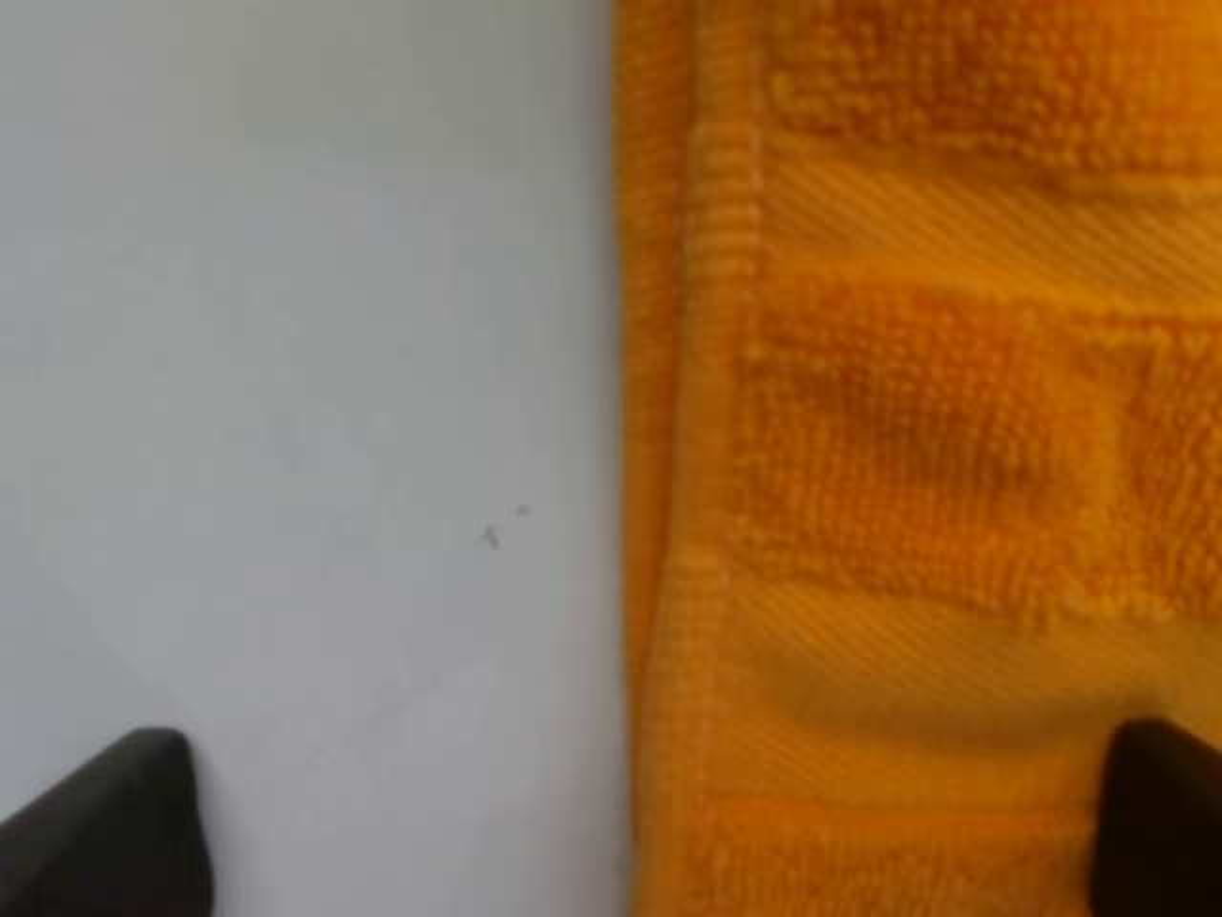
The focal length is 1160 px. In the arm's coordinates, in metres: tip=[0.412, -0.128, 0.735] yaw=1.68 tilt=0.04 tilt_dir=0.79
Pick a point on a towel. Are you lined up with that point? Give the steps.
Towel: pixel (923, 224)
Spot straight below the gripper: (639, 752)
Gap right in the picture ≈ 0.021 m
Gap up in the picture ≈ 0.056 m
Picture right, in the arm's axes = (cos(yaw), sin(yaw)) = (cos(1.68), sin(1.68)) = (-0.109, 0.994)
Picture up, in the arm's axes = (-sin(yaw), cos(yaw)) = (-0.994, -0.109)
Move = gap right · picture right + gap up · picture up = 0.021 · (-0.109, 0.994) + 0.056 · (-0.994, -0.109) = (-0.058, 0.015) m
Target = tip + move = (0.412, -0.128) + (-0.058, 0.015) = (0.354, -0.113) m
Length of the move = √((-0.058)² + 0.015²) = 0.060 m
Lined up (within 0.02 m)? 0.060 ≥ 0.02, so no
